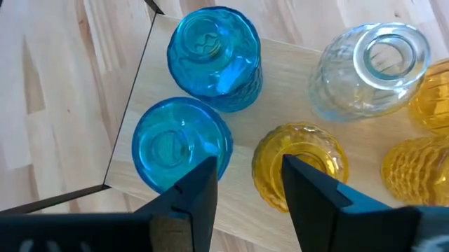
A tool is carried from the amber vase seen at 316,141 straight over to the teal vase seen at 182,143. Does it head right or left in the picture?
left
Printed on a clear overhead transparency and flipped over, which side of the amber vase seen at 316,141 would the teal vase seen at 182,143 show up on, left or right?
right
